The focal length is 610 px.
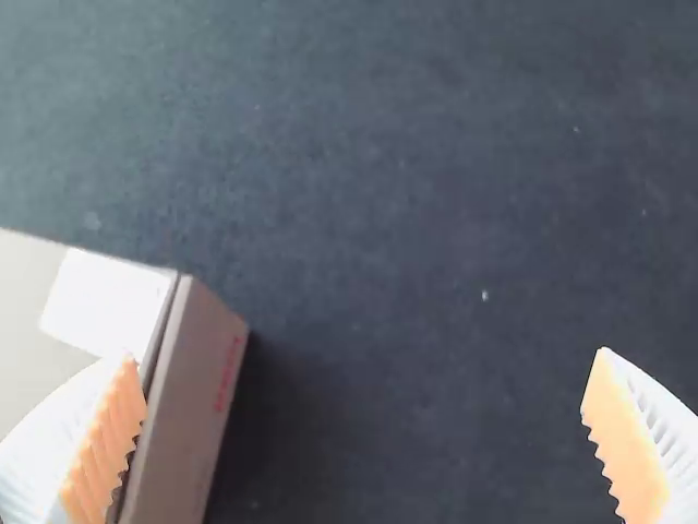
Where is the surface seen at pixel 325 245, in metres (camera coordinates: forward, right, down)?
(0.363, -0.019, -0.018)

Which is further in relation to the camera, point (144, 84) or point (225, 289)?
point (144, 84)

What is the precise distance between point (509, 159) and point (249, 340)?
195mm

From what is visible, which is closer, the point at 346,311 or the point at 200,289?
the point at 200,289

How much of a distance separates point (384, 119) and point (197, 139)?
13.2cm

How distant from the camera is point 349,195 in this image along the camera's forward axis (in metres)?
0.371

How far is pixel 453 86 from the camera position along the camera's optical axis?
38.6 centimetres

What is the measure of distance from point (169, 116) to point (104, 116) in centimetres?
6.7

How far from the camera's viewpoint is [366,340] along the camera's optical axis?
34.0 centimetres

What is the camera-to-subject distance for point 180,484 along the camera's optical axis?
0.281 meters

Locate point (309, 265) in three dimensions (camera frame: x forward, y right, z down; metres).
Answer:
(0.360, -0.029, -0.006)

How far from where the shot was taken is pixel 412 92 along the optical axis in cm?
38.9

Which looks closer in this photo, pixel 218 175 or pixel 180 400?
pixel 180 400

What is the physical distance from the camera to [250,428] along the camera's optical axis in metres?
0.333

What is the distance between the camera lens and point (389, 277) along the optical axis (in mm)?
350

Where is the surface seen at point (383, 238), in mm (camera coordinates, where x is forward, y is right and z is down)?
(358, 15, -22)

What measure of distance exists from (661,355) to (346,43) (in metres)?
0.304

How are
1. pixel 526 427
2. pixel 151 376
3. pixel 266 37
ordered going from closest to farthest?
pixel 151 376
pixel 526 427
pixel 266 37

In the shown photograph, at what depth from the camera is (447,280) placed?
34.4 centimetres

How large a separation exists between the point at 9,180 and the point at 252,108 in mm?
232

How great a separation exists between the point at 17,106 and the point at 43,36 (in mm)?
92

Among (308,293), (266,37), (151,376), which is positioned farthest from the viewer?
(266,37)

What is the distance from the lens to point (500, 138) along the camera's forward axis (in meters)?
0.368
